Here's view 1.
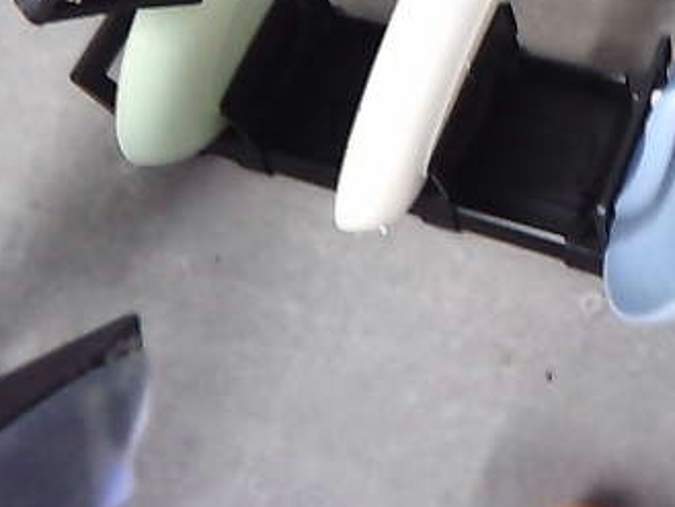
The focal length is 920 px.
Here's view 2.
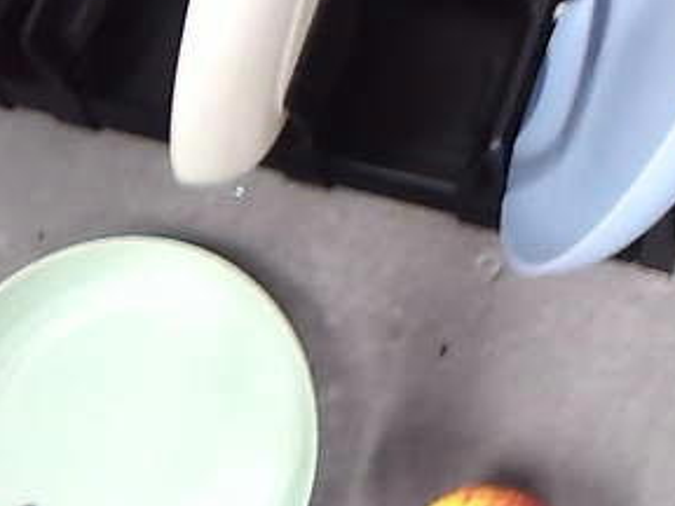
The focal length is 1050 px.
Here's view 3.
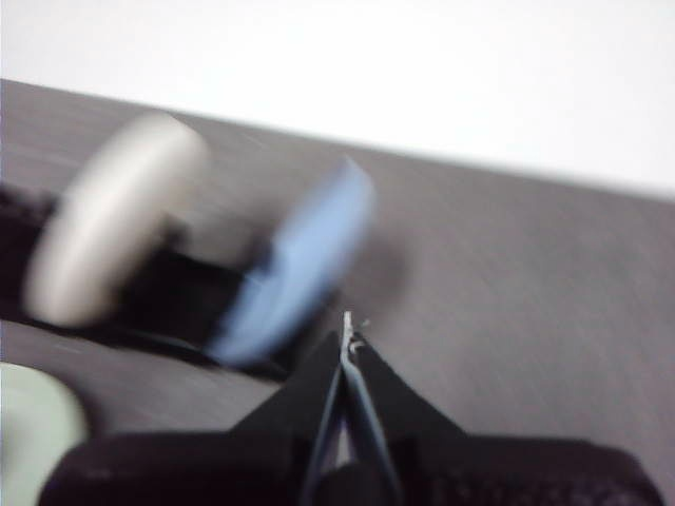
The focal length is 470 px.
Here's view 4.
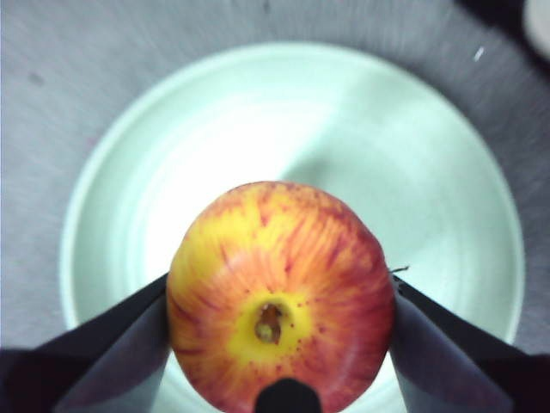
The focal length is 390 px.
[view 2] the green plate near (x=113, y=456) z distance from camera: 0.490 m
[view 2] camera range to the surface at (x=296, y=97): 0.439 m
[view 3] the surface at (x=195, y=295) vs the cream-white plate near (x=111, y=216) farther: The surface at (x=195, y=295)
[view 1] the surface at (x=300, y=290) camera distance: 0.546 m
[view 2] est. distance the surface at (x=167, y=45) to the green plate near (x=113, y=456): 0.203 m
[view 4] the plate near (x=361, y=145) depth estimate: 0.186 m
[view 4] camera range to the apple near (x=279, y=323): 0.100 m
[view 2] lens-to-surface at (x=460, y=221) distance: 0.484 m
